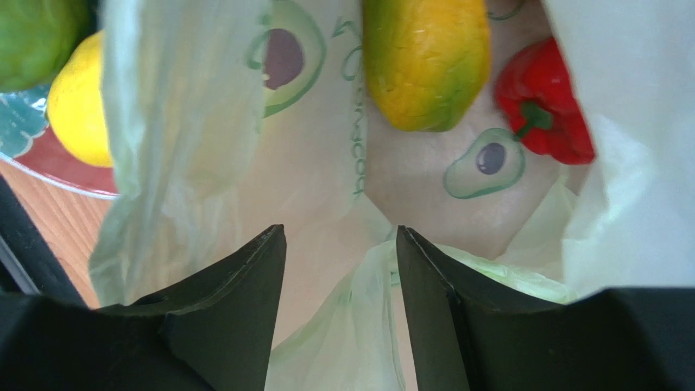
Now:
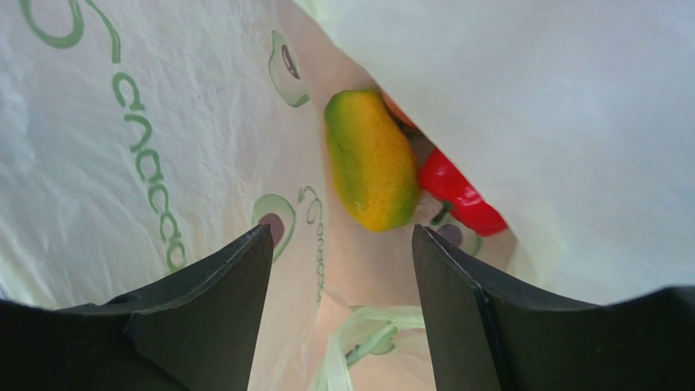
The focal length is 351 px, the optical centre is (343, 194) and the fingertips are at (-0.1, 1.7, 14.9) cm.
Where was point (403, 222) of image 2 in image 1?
[445, 125]
